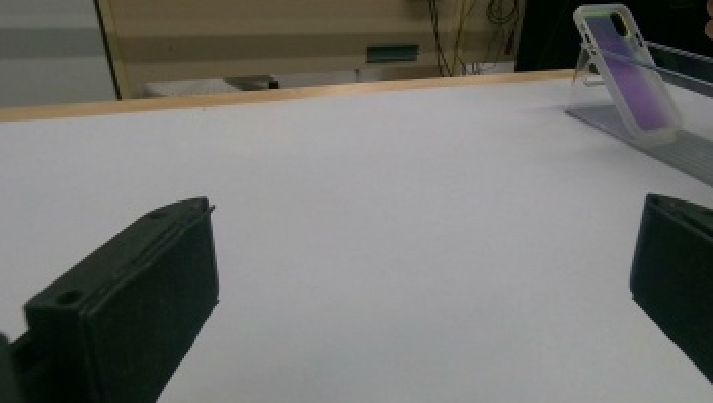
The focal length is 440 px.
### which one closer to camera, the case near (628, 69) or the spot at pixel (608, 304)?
The spot at pixel (608, 304).

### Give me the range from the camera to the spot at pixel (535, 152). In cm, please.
Approx. 36.9 cm.

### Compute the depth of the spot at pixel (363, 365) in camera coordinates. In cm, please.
Approx. 18.4 cm.

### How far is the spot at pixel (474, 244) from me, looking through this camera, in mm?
Approx. 257 mm.

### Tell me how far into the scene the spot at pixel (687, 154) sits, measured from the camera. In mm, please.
Approx. 378 mm.

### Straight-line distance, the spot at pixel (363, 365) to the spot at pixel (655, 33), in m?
Approx. 1.324 m.

